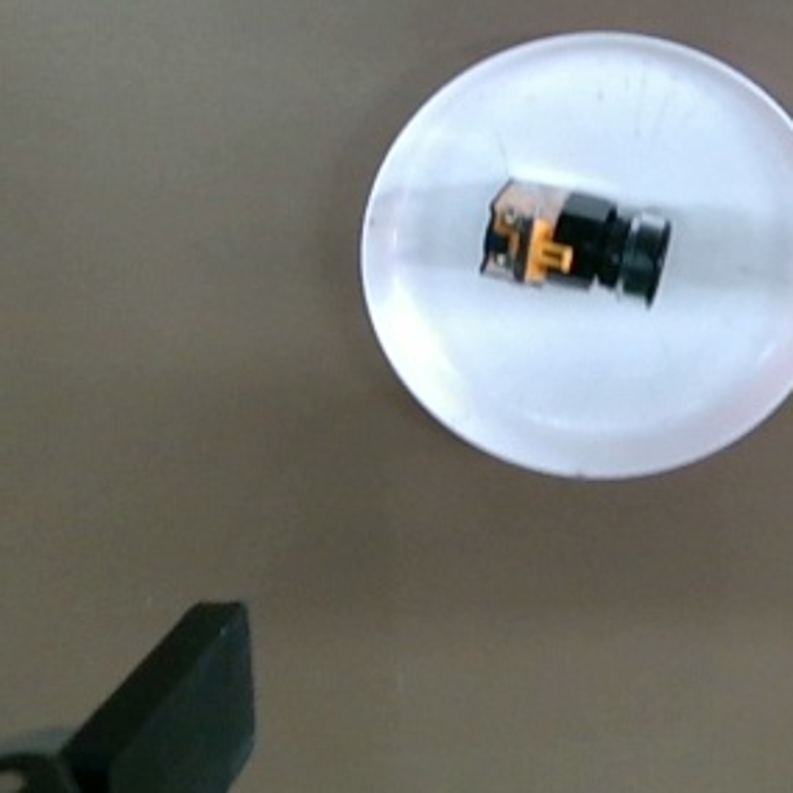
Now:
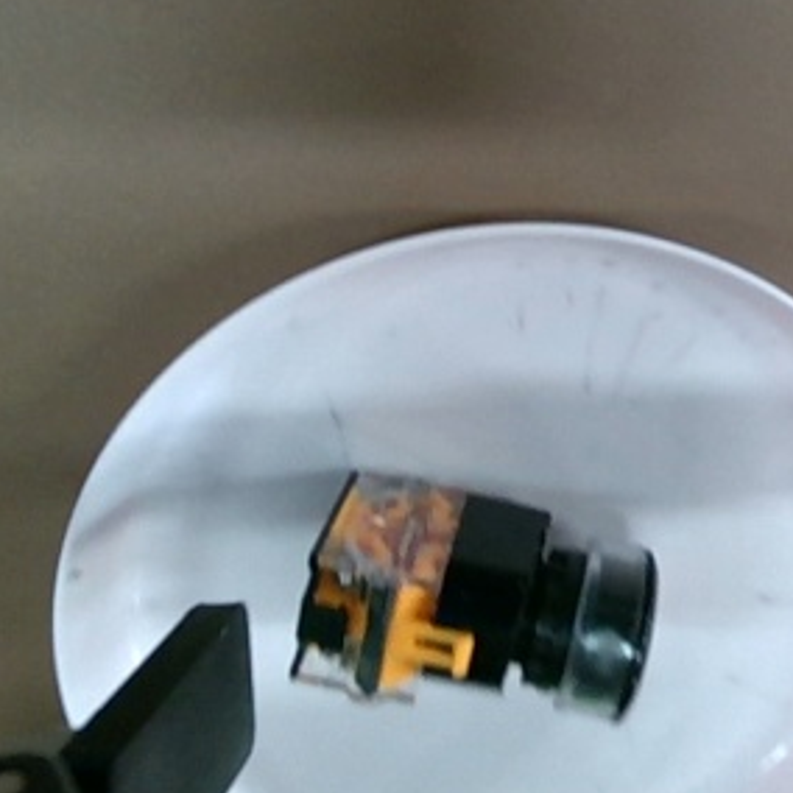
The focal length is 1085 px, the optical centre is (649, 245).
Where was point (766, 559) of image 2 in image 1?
[744, 245]
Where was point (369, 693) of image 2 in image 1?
[520, 281]
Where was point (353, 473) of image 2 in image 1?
[511, 179]
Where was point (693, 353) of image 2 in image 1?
[696, 116]
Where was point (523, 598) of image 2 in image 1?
[598, 232]
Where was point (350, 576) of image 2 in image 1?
[510, 218]
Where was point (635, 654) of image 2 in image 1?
[655, 266]
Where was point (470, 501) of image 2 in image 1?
[573, 193]
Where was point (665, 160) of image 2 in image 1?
[678, 5]
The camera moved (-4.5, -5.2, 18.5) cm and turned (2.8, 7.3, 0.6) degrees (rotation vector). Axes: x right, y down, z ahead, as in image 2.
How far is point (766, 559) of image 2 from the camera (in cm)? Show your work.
Match in image 1: (744, 245)
Lens distortion: small
Without the rotation = (744, 245) rotated by (-2.8, -7.3, -0.6) degrees = (606, 298)
Parallax in y = 298 - 559 = -261 px
Pixels from centre = 298 - 245 = 53 px
Depth = (focal length * move down - pixels from centre * move ahead) / parallax = (1085 * (-5.2) - 53 * 18.5) / (-261) = (-5642 - 980.5) / (-261) = -6622.5 / (-261) = 25.4 cm
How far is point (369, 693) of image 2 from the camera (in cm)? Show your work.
Match in image 1: (520, 281)
Lens distortion: small
Without the rotation = (520, 281) rotated by (-2.8, -7.3, -0.6) degrees = (377, 338)
Parallax in y = 338 - 693 = -355 px
Pixels from centre = 338 - 245 = 93 px
Depth = (focal length * move down - pixels from centre * move ahead) / parallax = (1085 * (-5.2) - 93 * 18.5) / (-355) = (-5642 - 1720.5) / (-355) = -7362.5 / (-355) = 20.7 cm
